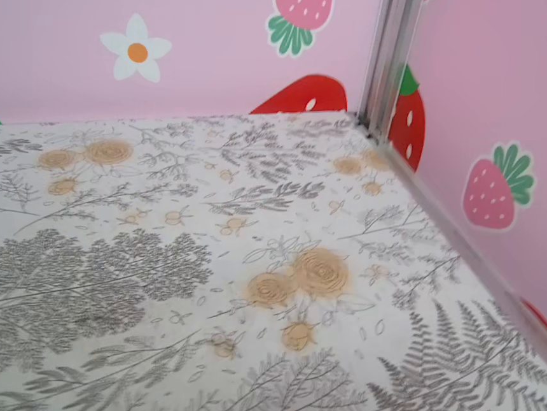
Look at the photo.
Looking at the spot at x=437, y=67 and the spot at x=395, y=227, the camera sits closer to the spot at x=395, y=227.
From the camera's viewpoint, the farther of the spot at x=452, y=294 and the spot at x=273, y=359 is the spot at x=452, y=294.
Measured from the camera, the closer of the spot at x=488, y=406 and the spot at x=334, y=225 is the spot at x=488, y=406.
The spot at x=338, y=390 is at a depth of 0.242 meters.
